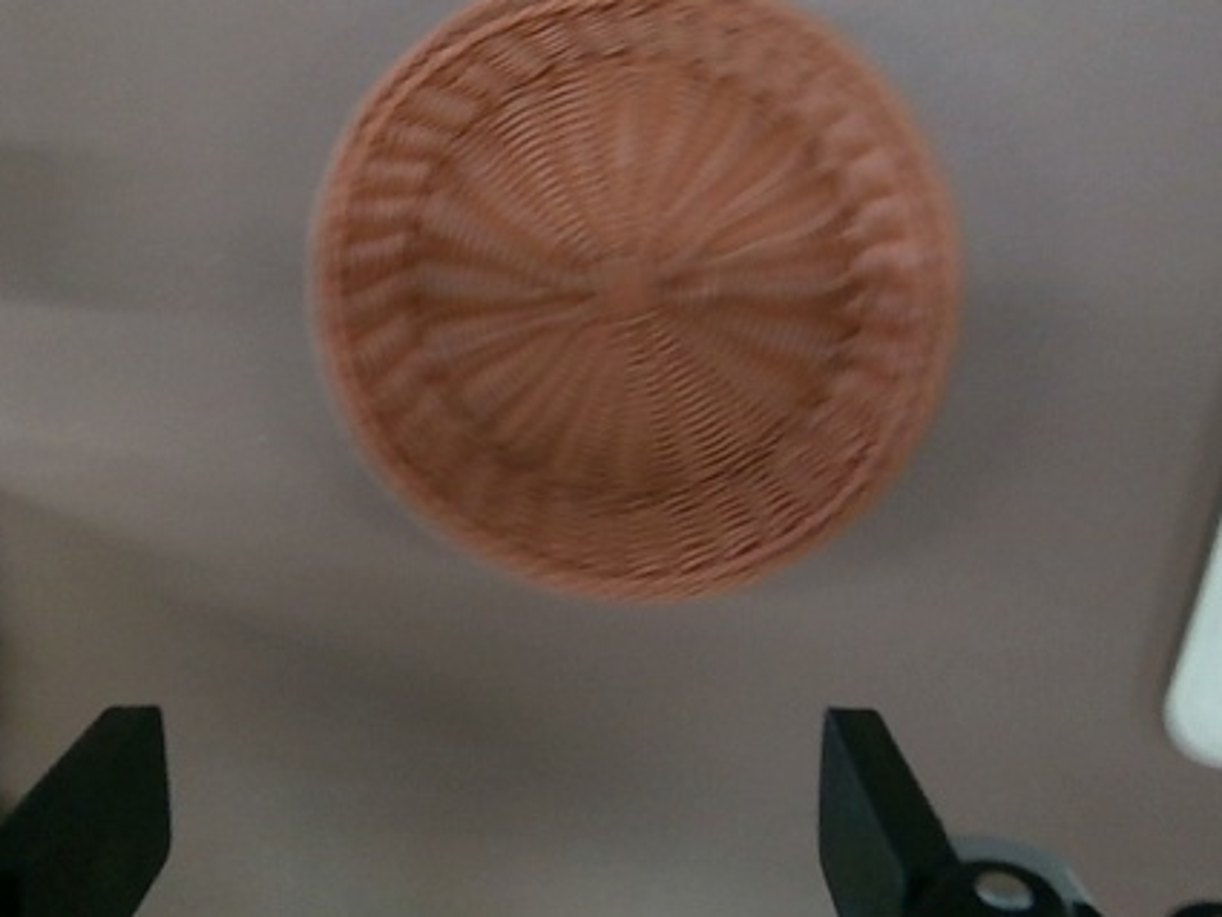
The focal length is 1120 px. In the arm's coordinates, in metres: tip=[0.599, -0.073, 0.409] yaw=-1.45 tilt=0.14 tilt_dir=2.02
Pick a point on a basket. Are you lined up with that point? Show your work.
Basket: at (636, 280)
Where the gripper would land: (664, 304)
Error right in the picture ~ -0.014 m
Error up in the picture ~ 0.012 m
Picture right, in the arm's axes = (cos(yaw), sin(yaw)) = (cos(-1.45), sin(-1.45)) = (0.121, -0.993)
Picture up, in the arm's axes = (-sin(yaw), cos(yaw)) = (0.993, 0.121)
Move = error right * picture right + error up * picture up = -0.014 * (0.121, -0.993) + 0.012 * (0.993, 0.121) = (0.010, 0.015) m
Target = tip + move = (0.599, -0.073) + (0.010, 0.015) = (0.609, -0.058) m
Distance to move = sqrt(0.010**2 + 0.015**2) = 0.018 m
Lined up (within 0.02 m)? 0.018 < 0.02, so yes
